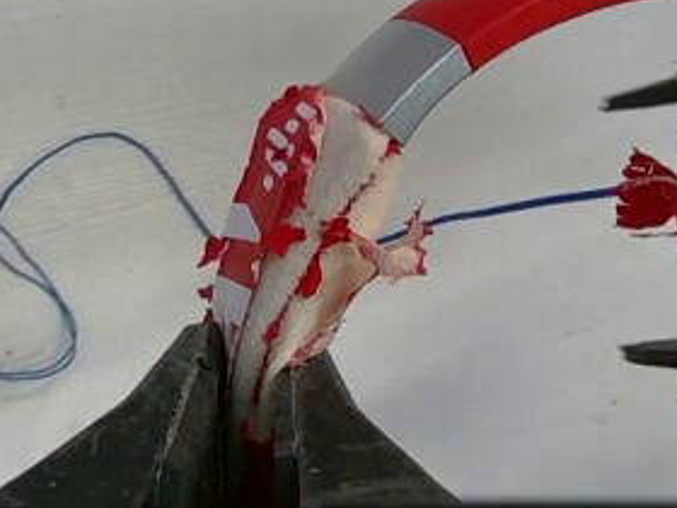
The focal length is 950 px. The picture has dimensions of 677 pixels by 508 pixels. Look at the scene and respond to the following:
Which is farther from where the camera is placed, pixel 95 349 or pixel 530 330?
pixel 530 330

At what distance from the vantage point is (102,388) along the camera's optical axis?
17.14 inches

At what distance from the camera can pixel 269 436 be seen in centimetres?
12.6

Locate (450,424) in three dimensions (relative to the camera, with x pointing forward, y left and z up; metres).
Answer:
(0.528, -0.061, -0.094)

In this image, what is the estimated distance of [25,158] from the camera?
16.88 inches

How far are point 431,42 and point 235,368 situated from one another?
0.052 m

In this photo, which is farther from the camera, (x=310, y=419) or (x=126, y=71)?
(x=126, y=71)

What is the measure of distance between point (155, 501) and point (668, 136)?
614mm

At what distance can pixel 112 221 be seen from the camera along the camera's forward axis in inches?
17.57

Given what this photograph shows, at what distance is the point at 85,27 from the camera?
17.69 inches

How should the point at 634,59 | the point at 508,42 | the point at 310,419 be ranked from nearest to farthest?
the point at 310,419
the point at 508,42
the point at 634,59

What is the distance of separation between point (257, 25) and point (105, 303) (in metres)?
0.168

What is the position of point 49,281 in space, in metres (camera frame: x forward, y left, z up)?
(0.429, 0.132, -0.013)

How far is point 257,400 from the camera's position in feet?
0.416

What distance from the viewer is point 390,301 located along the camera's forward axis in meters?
0.518

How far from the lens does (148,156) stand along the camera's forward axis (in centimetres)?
45.9

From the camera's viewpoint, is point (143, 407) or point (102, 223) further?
point (102, 223)

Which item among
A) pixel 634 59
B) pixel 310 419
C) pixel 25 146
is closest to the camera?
pixel 310 419

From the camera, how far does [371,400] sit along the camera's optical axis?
0.505 m

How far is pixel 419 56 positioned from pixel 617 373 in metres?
0.501

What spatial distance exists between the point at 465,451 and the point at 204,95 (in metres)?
0.240

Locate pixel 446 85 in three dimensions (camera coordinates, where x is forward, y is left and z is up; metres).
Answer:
(0.130, -0.014, 0.023)

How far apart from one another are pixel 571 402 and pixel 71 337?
0.990 ft
